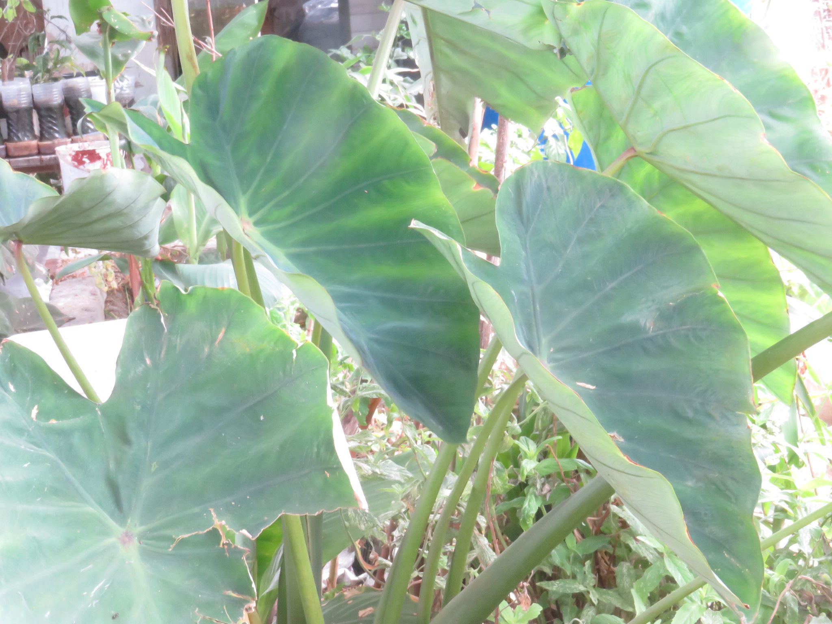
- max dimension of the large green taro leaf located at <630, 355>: 44.2 centimetres.
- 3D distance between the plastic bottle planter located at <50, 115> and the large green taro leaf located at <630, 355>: 239.1 centimetres.
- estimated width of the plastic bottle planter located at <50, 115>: 7.5 centimetres.
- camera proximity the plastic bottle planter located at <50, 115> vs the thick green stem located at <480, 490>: The thick green stem.
